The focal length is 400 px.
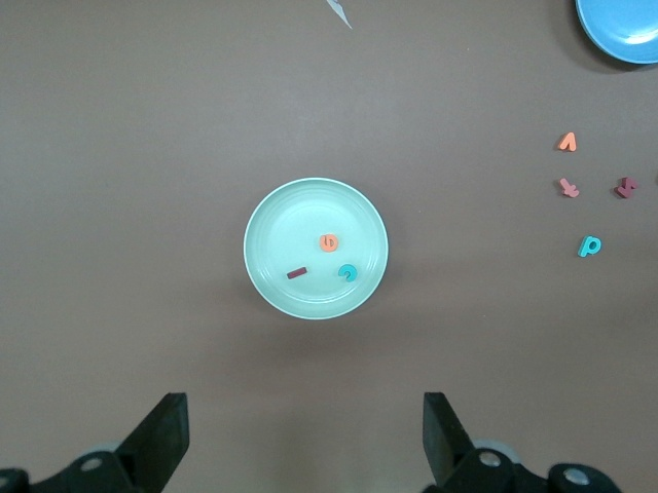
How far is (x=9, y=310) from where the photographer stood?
574mm

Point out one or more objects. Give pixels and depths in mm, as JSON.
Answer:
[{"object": "green plate", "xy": [288, 221], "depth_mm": 557}]

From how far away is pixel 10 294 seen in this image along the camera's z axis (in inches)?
22.45

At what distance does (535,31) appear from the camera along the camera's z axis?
1.736ft

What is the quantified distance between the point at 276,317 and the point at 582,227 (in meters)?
0.465

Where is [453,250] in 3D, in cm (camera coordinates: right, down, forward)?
(17.6, -0.1, 57.5)

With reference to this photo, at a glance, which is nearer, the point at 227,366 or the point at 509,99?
the point at 509,99

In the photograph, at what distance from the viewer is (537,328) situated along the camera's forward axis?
59.6 centimetres

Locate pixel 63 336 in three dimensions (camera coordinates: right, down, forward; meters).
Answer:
(-0.397, 0.126, 0.582)

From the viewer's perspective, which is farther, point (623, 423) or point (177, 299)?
point (623, 423)

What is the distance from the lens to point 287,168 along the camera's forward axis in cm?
55.1

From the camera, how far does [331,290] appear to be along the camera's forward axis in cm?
57.1

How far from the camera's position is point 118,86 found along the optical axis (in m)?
0.528

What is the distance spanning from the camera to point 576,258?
1.904ft

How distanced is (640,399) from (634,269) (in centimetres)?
21.0

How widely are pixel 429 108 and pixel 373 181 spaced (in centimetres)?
12.4

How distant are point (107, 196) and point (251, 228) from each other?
0.208 metres
